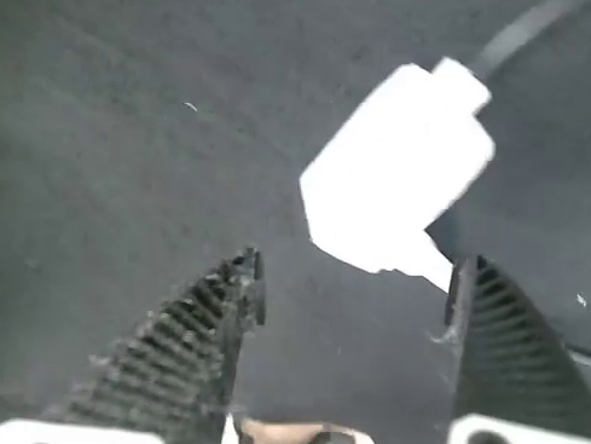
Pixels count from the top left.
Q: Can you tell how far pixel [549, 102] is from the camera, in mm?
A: 146 mm
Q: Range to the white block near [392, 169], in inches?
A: 6.3 in
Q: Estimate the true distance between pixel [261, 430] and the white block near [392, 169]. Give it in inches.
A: 5.2 in
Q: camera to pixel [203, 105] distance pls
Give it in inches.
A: 6.1 in
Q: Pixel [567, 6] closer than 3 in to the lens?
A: nope
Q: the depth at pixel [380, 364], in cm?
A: 21.2 cm
